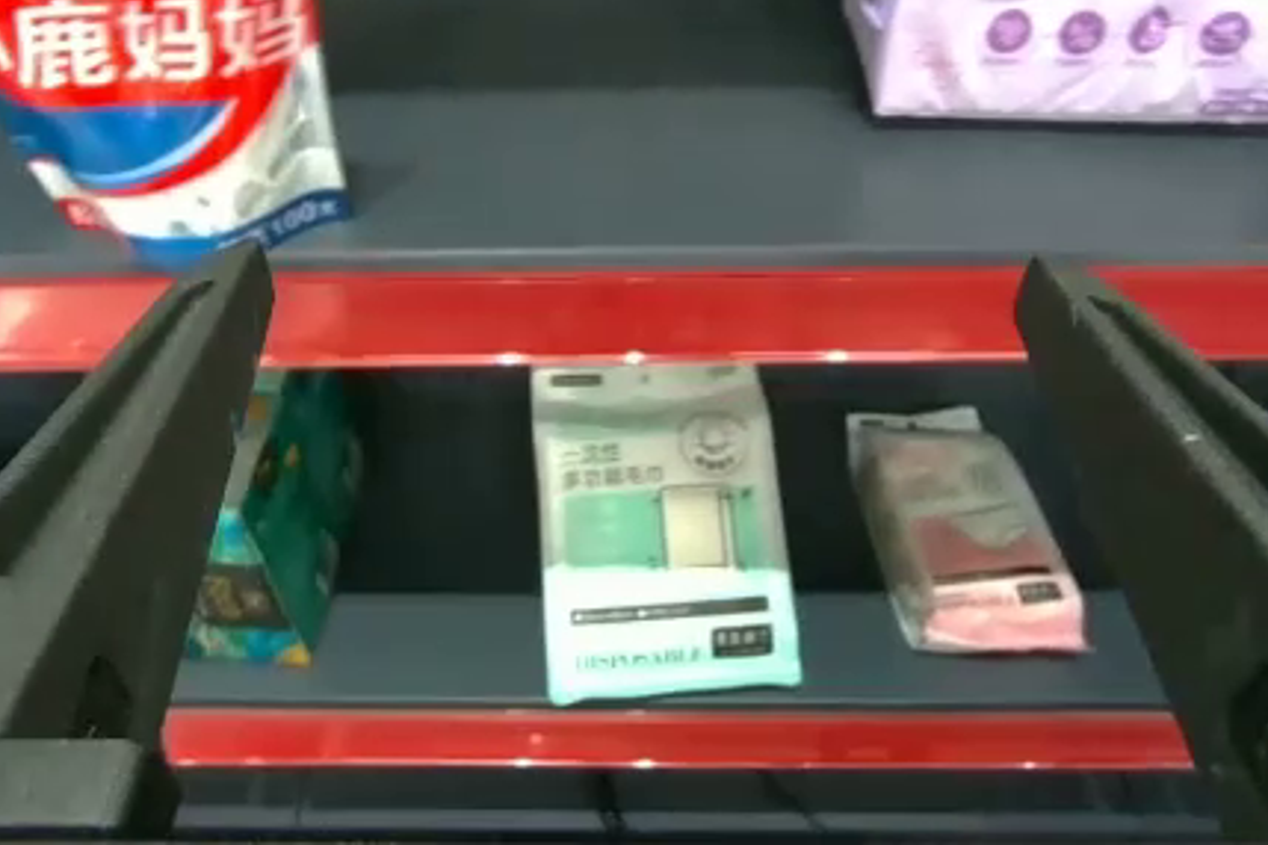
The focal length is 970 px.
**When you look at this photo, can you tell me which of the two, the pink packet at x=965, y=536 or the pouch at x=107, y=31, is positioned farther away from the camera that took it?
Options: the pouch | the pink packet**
the pink packet

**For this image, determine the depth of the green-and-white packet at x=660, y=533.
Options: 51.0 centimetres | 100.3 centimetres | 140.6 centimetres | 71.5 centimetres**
71.5 centimetres

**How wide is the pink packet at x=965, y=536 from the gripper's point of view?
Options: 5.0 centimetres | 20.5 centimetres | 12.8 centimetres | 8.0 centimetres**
12.8 centimetres

